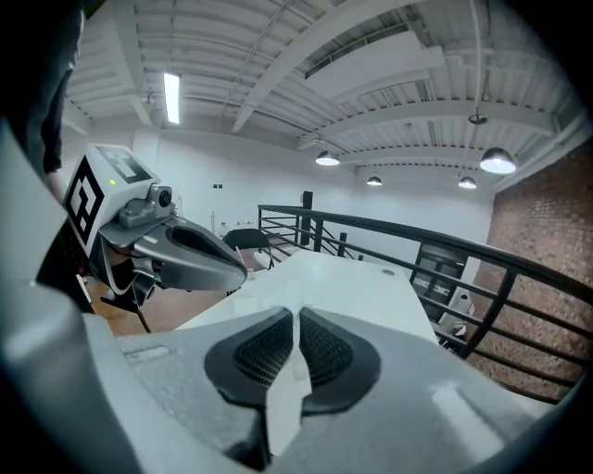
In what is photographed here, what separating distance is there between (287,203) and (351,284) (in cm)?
386.4

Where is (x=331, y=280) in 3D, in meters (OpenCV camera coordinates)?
(0.135, 0.175, 0.542)

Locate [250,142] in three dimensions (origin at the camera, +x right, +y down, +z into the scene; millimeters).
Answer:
(-1183, -2411, 3048)

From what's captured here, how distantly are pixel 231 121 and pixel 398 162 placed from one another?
542.8 cm

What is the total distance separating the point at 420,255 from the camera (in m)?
4.246

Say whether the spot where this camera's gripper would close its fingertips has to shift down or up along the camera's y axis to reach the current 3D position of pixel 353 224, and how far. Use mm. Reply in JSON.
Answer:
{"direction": "up", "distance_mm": 152}

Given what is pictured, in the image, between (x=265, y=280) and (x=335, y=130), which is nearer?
(x=265, y=280)

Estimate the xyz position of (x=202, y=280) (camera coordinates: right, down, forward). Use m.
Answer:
(-0.084, 0.038, 0.107)

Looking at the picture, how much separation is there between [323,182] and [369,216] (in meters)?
2.358

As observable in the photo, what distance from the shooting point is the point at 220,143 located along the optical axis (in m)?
2.649

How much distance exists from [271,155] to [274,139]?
50.2cm

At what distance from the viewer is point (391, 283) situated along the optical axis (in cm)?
51.7

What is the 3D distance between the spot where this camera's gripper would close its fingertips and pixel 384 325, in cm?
36.6

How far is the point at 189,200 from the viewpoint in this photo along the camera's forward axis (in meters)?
2.623

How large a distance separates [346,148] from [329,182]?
4.357 feet

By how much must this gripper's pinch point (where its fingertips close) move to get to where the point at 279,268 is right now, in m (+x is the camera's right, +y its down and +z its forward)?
(-0.075, 0.085, 0.515)

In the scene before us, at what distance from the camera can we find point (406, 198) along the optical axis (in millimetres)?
4210

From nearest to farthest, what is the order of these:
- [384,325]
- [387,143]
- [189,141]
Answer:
[384,325], [189,141], [387,143]

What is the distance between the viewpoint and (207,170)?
2687 millimetres

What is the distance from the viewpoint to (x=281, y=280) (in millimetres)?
519

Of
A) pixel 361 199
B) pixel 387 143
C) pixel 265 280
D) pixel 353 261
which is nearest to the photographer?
pixel 265 280

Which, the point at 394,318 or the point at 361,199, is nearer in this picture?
the point at 394,318

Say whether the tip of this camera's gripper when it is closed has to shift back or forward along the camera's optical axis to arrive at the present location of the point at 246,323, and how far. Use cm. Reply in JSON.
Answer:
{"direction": "back", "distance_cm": 3.0}

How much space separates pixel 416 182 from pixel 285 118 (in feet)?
15.248

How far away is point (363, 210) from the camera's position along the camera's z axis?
5.525 m

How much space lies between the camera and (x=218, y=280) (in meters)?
0.117

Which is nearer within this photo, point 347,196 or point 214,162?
point 214,162
